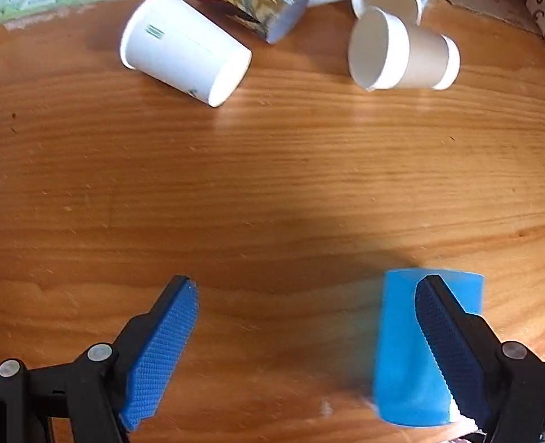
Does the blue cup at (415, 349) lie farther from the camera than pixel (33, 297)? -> nope
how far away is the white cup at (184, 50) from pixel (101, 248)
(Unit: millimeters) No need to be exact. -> 156 mm
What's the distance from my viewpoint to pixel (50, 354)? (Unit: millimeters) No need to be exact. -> 209 mm
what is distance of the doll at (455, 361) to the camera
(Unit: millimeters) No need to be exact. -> There isn't a doll in this view.
